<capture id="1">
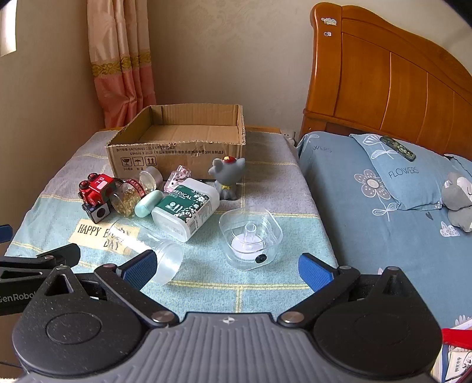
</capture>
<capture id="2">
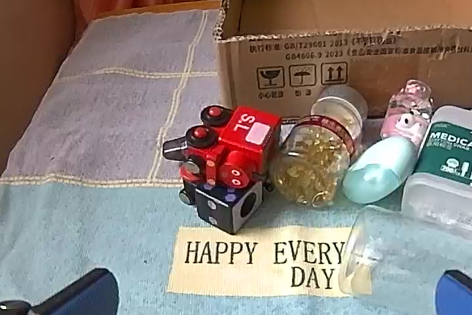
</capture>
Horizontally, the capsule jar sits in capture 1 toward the left.
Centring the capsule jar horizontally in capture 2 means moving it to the left.
